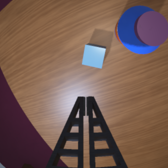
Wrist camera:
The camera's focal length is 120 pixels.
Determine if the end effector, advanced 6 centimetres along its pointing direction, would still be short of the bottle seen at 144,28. no
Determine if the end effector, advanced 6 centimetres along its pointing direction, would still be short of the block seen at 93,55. yes
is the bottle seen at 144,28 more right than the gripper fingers yes
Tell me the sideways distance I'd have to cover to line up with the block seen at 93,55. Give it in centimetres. right by 1.2 centimetres
